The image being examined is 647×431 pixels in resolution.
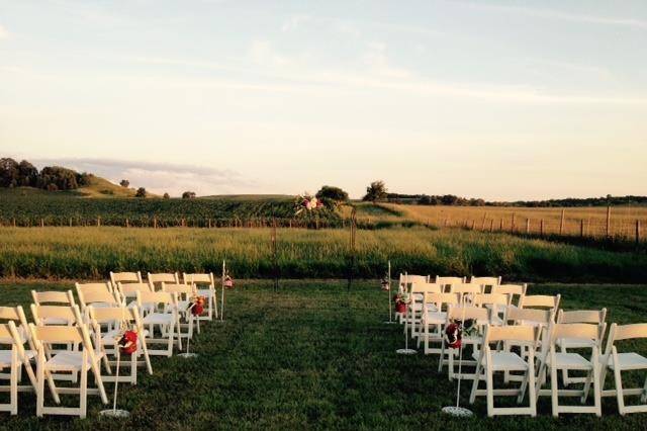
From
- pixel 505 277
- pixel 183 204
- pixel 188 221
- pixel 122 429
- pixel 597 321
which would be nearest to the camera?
pixel 122 429

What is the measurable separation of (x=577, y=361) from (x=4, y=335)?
20.2 feet

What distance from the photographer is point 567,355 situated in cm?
709

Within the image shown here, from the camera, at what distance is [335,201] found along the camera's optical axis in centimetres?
1761

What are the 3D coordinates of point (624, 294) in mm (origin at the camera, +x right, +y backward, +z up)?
(8377, -17016, -2210)

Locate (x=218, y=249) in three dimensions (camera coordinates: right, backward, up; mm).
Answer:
(-3712, -21672, -1201)

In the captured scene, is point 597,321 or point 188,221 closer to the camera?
point 597,321

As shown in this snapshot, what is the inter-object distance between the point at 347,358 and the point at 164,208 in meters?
65.2

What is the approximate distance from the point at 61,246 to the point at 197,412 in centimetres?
1815

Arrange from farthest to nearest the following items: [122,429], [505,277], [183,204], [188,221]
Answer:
[183,204]
[188,221]
[505,277]
[122,429]

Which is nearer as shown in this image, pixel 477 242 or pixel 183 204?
pixel 477 242

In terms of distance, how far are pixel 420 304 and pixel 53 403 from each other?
252 inches

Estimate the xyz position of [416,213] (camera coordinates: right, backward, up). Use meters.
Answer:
(8.28, -54.66, 0.14)

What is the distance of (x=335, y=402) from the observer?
667 centimetres

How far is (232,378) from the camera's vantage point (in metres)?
7.59

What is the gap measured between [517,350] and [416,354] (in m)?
1.77

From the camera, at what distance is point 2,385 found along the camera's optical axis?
6887 millimetres

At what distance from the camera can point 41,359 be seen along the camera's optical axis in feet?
20.4

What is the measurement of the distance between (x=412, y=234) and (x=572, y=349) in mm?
17314

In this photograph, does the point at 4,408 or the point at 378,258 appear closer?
the point at 4,408

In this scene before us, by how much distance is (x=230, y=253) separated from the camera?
69.5 ft

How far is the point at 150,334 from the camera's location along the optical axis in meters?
9.95

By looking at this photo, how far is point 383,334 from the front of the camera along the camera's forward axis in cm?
1080
